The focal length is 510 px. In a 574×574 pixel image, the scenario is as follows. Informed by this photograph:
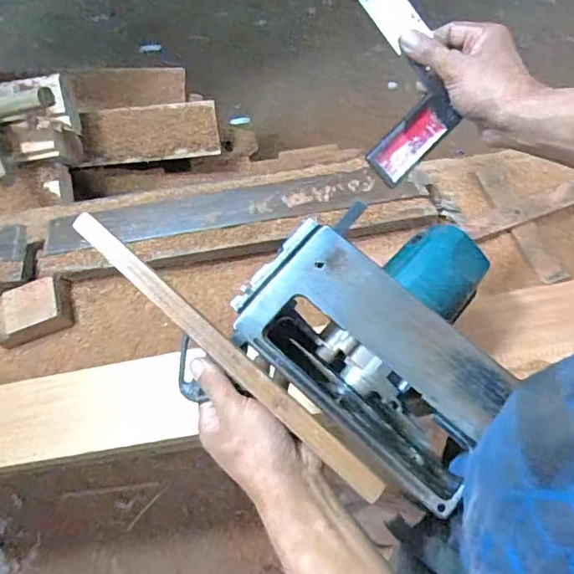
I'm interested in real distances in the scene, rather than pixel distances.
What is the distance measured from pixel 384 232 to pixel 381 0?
372 millimetres

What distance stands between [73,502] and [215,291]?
80.0cm

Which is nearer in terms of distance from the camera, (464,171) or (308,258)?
(308,258)

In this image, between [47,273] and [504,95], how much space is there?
0.67 metres

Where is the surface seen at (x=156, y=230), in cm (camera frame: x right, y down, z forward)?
(-20.1, -8.7, 78.7)

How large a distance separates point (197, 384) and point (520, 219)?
0.58 meters

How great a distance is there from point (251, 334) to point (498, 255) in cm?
47.5

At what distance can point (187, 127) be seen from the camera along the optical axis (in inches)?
40.00

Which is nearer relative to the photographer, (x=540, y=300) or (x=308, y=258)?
(x=308, y=258)

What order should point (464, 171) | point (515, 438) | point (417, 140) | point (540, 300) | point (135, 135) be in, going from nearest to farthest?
point (515, 438), point (417, 140), point (540, 300), point (464, 171), point (135, 135)

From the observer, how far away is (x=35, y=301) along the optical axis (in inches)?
30.66

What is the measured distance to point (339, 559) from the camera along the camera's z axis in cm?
33.5

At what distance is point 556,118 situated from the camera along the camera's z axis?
1.337 feet

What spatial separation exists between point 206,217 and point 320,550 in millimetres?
554

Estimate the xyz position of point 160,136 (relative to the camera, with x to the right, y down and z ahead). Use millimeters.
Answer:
(-252, -298, 1016)

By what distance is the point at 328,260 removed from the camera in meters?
0.46

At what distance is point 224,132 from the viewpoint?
4.133ft

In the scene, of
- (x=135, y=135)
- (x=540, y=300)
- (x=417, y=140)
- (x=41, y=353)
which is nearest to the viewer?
(x=417, y=140)

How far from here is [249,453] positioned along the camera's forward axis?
14.40 inches

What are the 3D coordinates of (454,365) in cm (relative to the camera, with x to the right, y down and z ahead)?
(14.2, 6.6, 43.4)

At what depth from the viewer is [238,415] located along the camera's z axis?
38.5 cm

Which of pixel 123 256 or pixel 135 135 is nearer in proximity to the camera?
pixel 123 256

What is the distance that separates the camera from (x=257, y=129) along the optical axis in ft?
6.36
